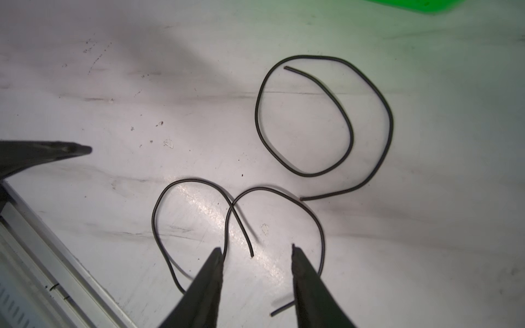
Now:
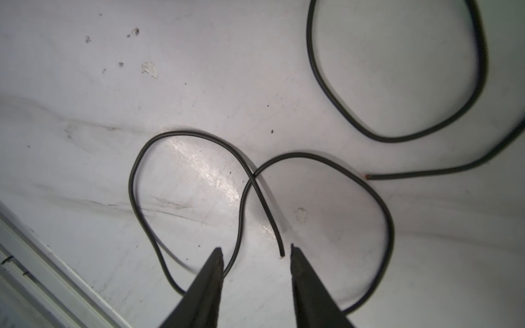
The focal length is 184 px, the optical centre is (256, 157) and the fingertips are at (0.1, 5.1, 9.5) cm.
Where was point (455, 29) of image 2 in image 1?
[333, 113]
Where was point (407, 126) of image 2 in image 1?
[319, 166]
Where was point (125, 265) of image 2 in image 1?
[145, 281]
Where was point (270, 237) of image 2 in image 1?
[246, 247]
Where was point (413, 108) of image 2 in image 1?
[320, 156]
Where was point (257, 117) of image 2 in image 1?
[233, 167]
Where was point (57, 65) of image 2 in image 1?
[111, 144]
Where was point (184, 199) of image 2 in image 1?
[188, 225]
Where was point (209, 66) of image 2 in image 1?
[203, 139]
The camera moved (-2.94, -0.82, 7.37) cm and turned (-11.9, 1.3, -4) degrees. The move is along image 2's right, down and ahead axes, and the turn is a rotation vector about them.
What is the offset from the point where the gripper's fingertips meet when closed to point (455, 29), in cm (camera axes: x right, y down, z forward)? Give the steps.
In image 1: (333, 113)
Lens distortion: small
Without the rotation = (333, 113) rotated by (11.9, -1.3, 4) degrees = (338, 76)
Disparity in x = 338 - 455 = -117 px
Pixels from centre = 338 - 256 = 82 px
Depth = (focal length * move right - pixels from centre * move ahead) / disparity = (184 * (-2.94) - 82 * 7.37) / (-117) = (-540.96 - 604.34) / (-117) = -1145.3 / (-117) = 9.8 cm
Right of the camera ≈ 10.7 cm
Down from the camera ≈ -6.3 cm
Offset = (right, down, depth) - fingertips = (10.7, -6.3, 9.8) - (0.1, 5.1, 9.5) = (10.6, -11.4, 0.3) cm
Is that point where the fingertips would close? no
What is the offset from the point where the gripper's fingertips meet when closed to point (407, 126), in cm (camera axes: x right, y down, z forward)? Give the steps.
In image 1: (319, 166)
Lens distortion: small
Without the rotation = (319, 166) rotated by (11.9, -1.3, 4) degrees = (315, 132)
Disparity in x = 315 - 407 = -92 px
Pixels from centre = 315 - 256 = 59 px
Depth = (focal length * move right - pixels from centre * move ahead) / disparity = (184 * (-2.94) - 59 * 7.37) / (-92) = (-540.96 - 434.83) / (-92) = -975.79 / (-92) = 10.6 cm
Right of the camera ≈ 8.7 cm
Down from the camera ≈ -1.6 cm
Offset = (right, down, depth) - fingertips = (8.7, -1.6, 10.6) - (0.1, 5.1, 9.5) = (8.6, -6.7, 1.1) cm
Is that point where the fingertips would close? no
